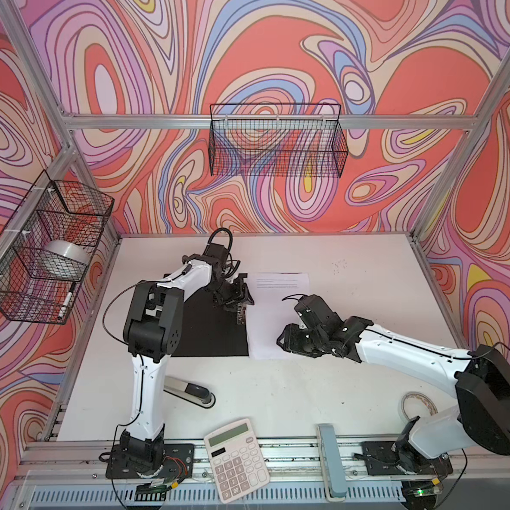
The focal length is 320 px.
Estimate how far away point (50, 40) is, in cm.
77.6
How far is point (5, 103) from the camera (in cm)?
72.6
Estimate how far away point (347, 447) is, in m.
0.778
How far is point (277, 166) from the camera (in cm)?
107.0
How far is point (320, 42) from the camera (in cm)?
80.7
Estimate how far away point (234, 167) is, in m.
1.061
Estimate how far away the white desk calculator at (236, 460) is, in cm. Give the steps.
Actual size ≈ 11.7 cm
Endpoints: (211, 468), (260, 452)
Size in pixels = √((260 - 211)² + (468 - 452)²) = 52 px
Depth = focal length × actual size / size in pixels = 320 × 11.7 / 52 = 72.0 cm
